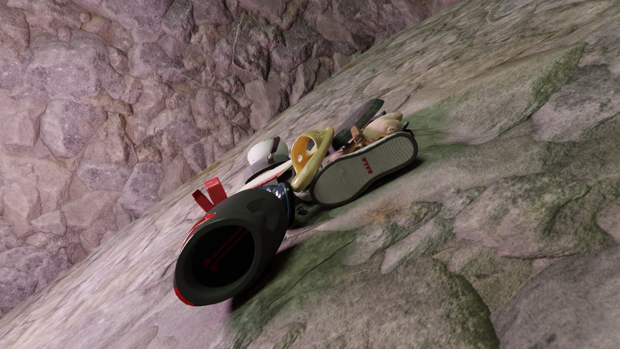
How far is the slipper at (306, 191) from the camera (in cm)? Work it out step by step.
Edges: (323, 158), (307, 202)
Real size across the view ≈ 12.7 cm
Size in the image = √((323 − 307)² + (202 − 158)²) = 47 px
Focal length ≈ 440 px
Depth = focal length × real size / size in the image = 440 × 12.7 / 47 = 118.9 cm
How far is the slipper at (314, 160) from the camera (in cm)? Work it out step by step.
Edges: (328, 127), (297, 192)
Real size across the view ≈ 17.7 cm
Size in the image = √((328 − 297)² + (192 − 127)²) = 72 px
Depth = focal length × real size / size in the image = 440 × 17.7 / 72 = 108.2 cm
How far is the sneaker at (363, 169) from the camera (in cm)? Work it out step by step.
Edges: (310, 196), (417, 143)
Real size across the view ≈ 26.8 cm
Size in the image = √((417 − 310)² + (196 − 143)²) = 119 px
Depth = focal length × real size / size in the image = 440 × 26.8 / 119 = 99.1 cm
